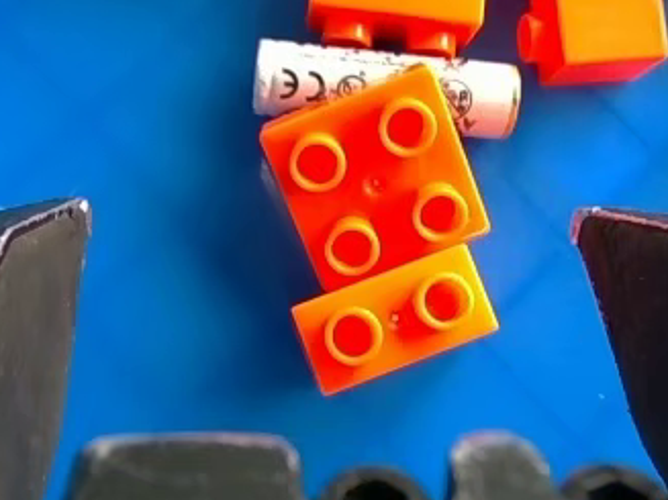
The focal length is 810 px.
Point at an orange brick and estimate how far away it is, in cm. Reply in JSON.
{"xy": [374, 194], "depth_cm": 13.6}
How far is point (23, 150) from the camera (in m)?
0.15
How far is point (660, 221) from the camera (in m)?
0.09
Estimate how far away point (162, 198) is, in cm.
15.4
